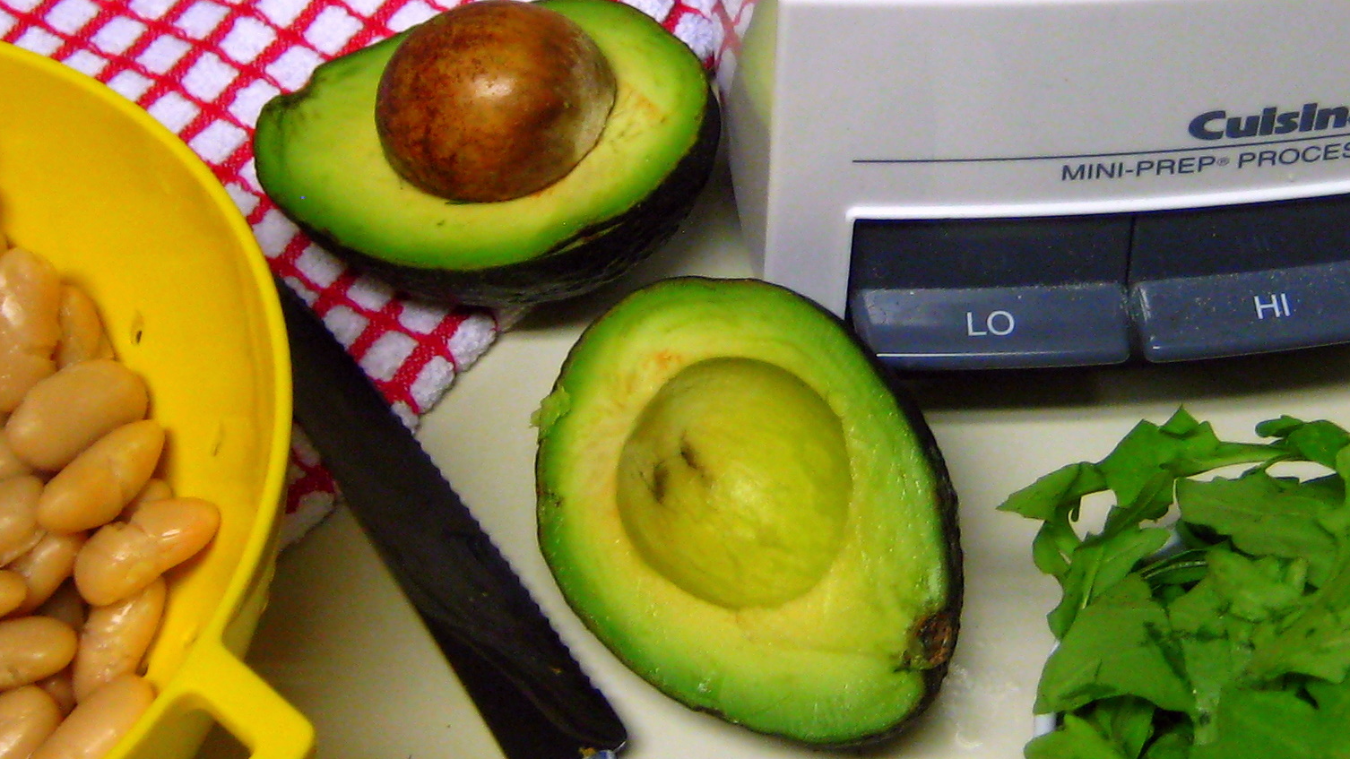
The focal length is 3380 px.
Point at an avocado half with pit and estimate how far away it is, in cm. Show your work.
Position in the image: (526, 224)
Edges: (269, 195), (714, 150)
Size in pixels = sqrt((714 - 269)^2 + (195 - 150)^2) = 447 px
Real size ≈ 9.5 cm
Depth = focal length * real size / size in pixels = 3380 * 9.5 / 447 = 71.8 cm
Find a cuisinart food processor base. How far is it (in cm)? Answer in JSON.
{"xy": [1113, 116], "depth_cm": 68.0}
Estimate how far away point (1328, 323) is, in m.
0.701
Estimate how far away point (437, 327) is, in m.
0.736
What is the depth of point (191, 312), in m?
0.689
